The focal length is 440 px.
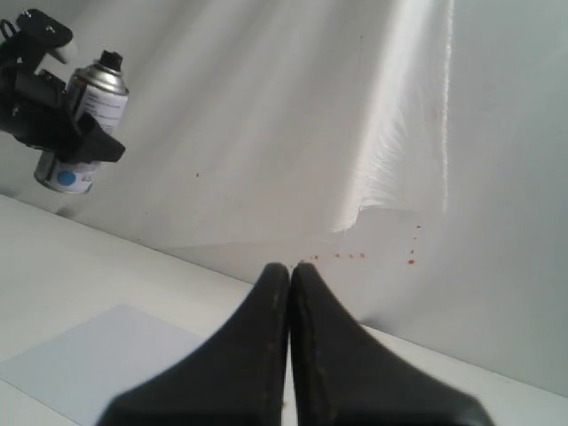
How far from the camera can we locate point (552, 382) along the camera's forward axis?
0.675 meters

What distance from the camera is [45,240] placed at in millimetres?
880

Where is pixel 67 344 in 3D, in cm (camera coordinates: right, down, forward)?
(-28.6, 19.8, 58.8)

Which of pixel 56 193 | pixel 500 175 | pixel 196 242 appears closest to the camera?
pixel 500 175

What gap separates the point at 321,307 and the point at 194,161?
0.770 m

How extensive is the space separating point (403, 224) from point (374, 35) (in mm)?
298

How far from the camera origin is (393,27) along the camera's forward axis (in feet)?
2.101

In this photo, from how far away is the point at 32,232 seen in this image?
90.5 cm

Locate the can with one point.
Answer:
[108, 105]

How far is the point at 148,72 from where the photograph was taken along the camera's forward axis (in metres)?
0.839

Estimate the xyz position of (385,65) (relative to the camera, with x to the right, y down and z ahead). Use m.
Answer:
(0.153, -0.194, 0.654)

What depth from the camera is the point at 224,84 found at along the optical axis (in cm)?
77.9

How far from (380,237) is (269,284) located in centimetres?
65.6

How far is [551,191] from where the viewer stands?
2.043ft

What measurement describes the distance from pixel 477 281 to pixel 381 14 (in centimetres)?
43.3

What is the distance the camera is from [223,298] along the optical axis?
2.566ft

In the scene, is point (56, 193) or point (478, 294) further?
point (56, 193)

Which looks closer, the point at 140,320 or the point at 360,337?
the point at 360,337
